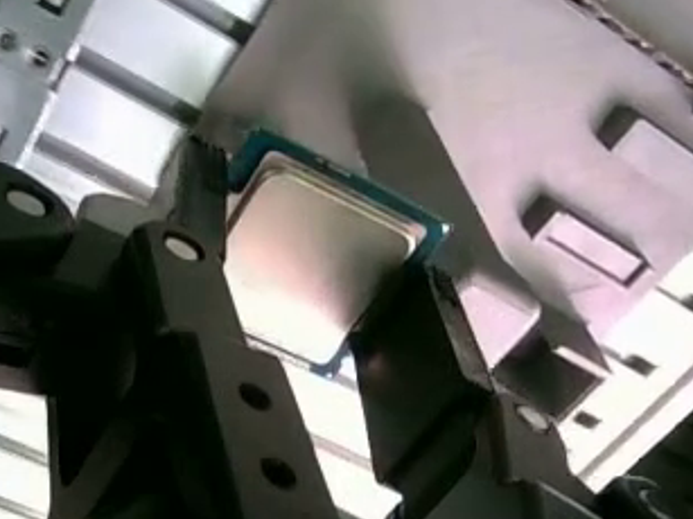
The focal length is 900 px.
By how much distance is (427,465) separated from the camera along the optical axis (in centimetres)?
12.9

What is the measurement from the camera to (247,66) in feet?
1.15

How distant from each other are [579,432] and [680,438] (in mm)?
1109

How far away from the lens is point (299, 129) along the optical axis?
0.36 metres

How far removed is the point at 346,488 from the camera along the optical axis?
475 mm

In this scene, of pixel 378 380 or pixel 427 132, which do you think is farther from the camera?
pixel 427 132

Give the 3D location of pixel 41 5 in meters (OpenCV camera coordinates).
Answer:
(-0.058, -0.048, 0.166)

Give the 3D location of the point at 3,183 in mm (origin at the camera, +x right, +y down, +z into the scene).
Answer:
(-42, -9, 106)

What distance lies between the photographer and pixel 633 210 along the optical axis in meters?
0.40

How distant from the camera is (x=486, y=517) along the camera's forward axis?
105 millimetres

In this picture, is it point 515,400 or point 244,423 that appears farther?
point 515,400

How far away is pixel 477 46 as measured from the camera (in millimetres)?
357

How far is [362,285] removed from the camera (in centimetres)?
15.0

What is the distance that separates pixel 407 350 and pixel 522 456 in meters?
0.03

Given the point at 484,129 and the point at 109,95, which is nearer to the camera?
the point at 109,95

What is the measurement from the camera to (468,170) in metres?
0.38

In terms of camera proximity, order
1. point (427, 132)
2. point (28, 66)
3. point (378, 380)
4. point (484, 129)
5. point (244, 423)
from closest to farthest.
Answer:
point (244, 423) < point (378, 380) < point (28, 66) < point (427, 132) < point (484, 129)

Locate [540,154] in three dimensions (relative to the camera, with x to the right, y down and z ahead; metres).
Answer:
(0.079, -0.043, 0.383)

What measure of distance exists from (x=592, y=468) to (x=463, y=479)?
401 millimetres

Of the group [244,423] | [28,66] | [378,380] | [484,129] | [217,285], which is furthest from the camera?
[484,129]

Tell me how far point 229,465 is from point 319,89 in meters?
0.29

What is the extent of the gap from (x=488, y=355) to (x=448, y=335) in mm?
123
